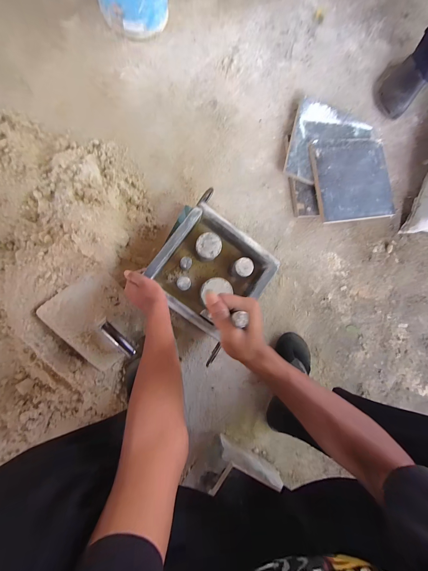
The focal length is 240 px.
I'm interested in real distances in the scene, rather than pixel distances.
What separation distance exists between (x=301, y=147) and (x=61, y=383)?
880 mm

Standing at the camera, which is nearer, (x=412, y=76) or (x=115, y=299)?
(x=115, y=299)

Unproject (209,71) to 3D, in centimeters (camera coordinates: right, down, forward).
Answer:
(-1.1, -59.9, 67.0)

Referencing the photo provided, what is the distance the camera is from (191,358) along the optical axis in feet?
2.141

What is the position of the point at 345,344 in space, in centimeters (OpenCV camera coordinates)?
(39.8, 17.8, 72.1)

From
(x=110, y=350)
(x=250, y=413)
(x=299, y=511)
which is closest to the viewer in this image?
(x=299, y=511)

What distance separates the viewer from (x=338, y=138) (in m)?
0.705

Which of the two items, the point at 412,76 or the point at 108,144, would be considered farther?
the point at 412,76

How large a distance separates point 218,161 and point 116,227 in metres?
0.343

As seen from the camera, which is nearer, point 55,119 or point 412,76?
point 55,119

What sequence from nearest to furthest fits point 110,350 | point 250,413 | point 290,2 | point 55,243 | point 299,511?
point 299,511 → point 55,243 → point 110,350 → point 250,413 → point 290,2

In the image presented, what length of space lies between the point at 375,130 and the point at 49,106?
95.7 cm

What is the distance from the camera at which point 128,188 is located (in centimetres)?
62.0

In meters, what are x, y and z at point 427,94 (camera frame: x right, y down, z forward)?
(0.723, -0.648, 0.809)

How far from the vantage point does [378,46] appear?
0.789 meters

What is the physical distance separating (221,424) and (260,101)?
92.9 cm

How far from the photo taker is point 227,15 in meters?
0.688

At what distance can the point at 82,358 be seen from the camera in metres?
0.573

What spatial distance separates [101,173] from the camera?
0.593 metres

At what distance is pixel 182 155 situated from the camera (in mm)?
671

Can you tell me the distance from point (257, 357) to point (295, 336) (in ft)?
1.299

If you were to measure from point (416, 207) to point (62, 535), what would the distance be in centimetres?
104.8

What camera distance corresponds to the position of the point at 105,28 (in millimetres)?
628
